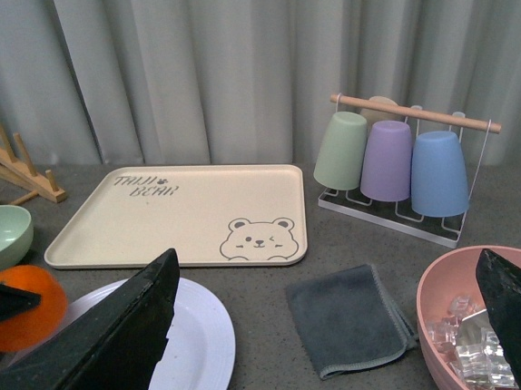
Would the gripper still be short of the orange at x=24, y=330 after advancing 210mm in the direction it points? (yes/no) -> no
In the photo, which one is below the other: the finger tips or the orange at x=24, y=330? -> the orange at x=24, y=330
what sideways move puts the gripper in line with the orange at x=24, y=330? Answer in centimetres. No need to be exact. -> left by 27
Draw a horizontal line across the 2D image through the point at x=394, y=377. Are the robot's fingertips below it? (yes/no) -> no
